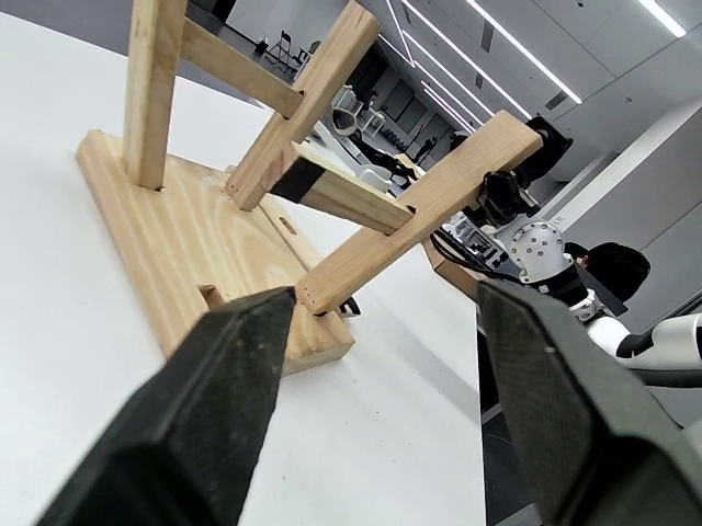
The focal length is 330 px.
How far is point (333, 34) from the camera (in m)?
0.273
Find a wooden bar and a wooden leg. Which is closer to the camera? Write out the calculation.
Wooden bar: pixel (502, 143), depth ≈ 25.5 cm
Wooden leg: pixel (157, 19), depth ≈ 19.1 cm
Compare the depths: 19.1 < 25.5
Answer: wooden leg
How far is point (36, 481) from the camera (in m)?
0.125
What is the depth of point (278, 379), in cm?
8.9
